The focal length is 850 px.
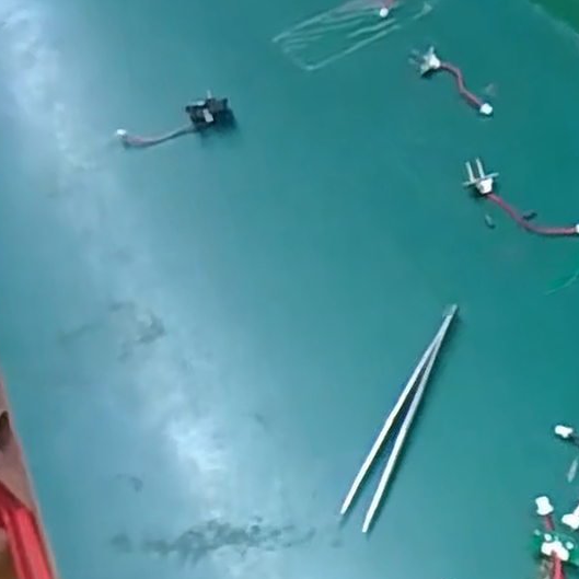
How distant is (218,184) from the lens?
0.449 m

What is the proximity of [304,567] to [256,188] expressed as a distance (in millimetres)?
211

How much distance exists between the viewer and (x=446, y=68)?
0.480 metres

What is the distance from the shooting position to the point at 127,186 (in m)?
0.458

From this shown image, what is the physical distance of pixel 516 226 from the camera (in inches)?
15.47

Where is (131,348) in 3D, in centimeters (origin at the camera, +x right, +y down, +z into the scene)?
(-7.0, 2.6, 37.5)

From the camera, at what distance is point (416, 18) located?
524 millimetres

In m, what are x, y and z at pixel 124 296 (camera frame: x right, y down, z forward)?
(-0.078, 0.003, 0.398)

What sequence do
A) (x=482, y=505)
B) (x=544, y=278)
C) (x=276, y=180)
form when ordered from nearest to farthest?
1. (x=482, y=505)
2. (x=544, y=278)
3. (x=276, y=180)

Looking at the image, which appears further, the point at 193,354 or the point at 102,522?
the point at 193,354

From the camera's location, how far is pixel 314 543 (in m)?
0.297

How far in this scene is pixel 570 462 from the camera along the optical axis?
30.6cm

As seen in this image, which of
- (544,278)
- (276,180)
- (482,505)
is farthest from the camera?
(276,180)

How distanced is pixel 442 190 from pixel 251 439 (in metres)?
0.157

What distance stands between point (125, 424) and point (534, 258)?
0.190m

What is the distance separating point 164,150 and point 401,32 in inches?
6.45

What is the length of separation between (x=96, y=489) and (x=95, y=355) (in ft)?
0.232

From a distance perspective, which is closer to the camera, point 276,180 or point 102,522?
point 102,522

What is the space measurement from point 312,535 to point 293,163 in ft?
0.705

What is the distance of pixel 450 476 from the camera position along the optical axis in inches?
12.09

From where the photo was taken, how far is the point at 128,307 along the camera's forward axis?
1.287ft

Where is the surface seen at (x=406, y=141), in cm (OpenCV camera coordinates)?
(5.9, -7.5, 44.2)

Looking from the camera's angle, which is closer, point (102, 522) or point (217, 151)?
point (102, 522)
